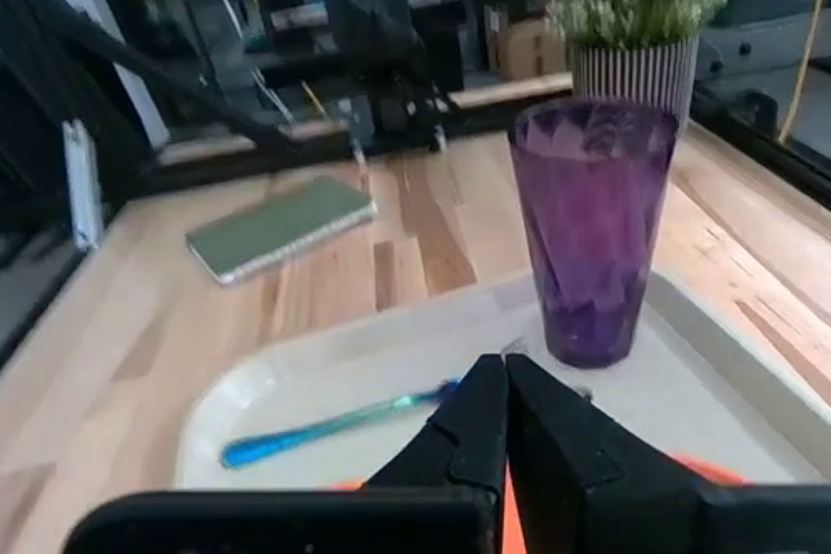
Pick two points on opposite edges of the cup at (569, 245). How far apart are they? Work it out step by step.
Physical size ≈ 16.6 cm
Opposite edges: (549, 350), (599, 98)
Apparent size = √((599 − 549)² + (350 − 98)²) = 257 px
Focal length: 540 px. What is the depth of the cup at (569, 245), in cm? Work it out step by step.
Depth = focal length × physical size / apparent size = 540 × 16.6 / 257 = 34.9 cm
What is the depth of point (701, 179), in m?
0.556
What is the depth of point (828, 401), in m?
0.320
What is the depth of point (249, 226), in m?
0.582
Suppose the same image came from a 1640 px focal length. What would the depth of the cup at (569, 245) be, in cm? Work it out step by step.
Depth = focal length × physical size / apparent size = 1640 × 16.6 / 257 = 105.9 cm
